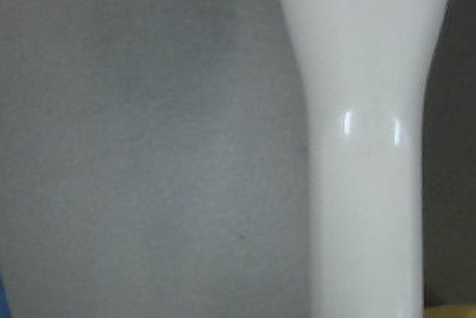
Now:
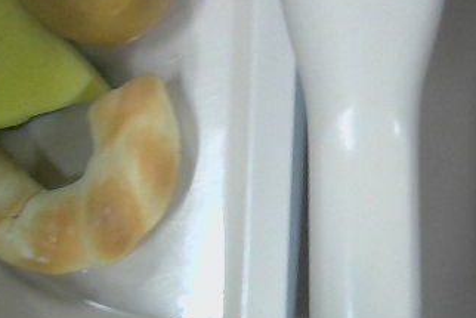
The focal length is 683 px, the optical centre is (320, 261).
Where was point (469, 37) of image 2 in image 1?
out of view
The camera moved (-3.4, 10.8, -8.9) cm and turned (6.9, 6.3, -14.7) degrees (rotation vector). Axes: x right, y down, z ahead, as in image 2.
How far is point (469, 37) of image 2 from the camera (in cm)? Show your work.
Same point in image 1: out of view, so can't triangulate
Estimated depth ≈ 28.6 cm
